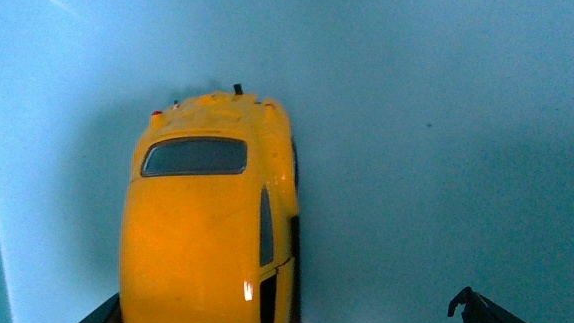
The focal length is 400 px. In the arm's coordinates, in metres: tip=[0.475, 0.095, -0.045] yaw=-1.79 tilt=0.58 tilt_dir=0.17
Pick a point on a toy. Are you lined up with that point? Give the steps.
Toy: pixel (208, 266)
Where the gripper would land: (288, 295)
Error right in the picture ≈ -0.013 m
Error up in the picture ≈ 0.009 m
Picture right, in the arm's axes = (cos(yaw), sin(yaw)) = (cos(-1.79), sin(-1.79)) = (-0.217, -0.976)
Picture up, in the arm's axes = (-sin(yaw), cos(yaw)) = (0.976, -0.217)
Move = error right × picture right + error up × picture up = -0.013 × (-0.217, -0.976) + 0.009 × (0.976, -0.217) = (0.012, 0.011) m
Goal = tip + move = (0.475, 0.095) + (0.012, 0.011) = (0.487, 0.106) m
Length of the move = √(0.012² + 0.011²) = 0.016 m
Lined up (within 0.02 m)? 0.016 < 0.02, so yes
